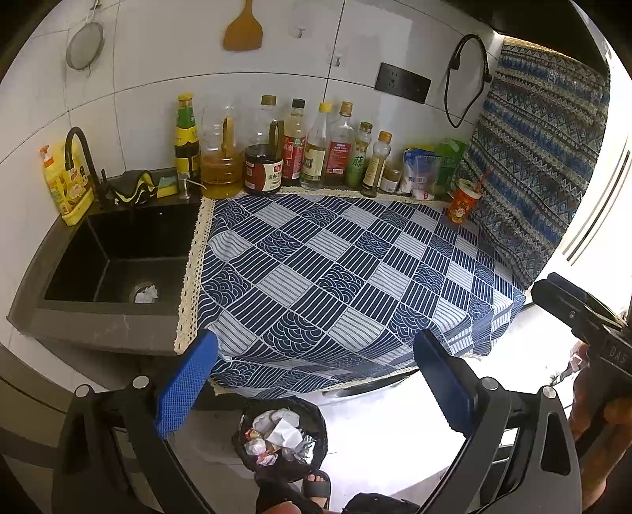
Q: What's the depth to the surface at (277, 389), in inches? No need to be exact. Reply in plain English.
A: Somewhere near 20 in.
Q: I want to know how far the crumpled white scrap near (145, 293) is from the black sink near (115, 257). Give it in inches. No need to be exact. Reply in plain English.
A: I'd say 8 in.
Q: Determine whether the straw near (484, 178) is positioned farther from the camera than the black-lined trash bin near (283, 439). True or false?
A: True.
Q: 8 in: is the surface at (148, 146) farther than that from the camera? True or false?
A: True.
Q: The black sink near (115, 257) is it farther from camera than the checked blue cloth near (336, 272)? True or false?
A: True.
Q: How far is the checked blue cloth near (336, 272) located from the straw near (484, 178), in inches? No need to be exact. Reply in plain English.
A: 24 in or so.
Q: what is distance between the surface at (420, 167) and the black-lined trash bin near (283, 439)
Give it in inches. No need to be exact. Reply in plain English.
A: About 35 in.
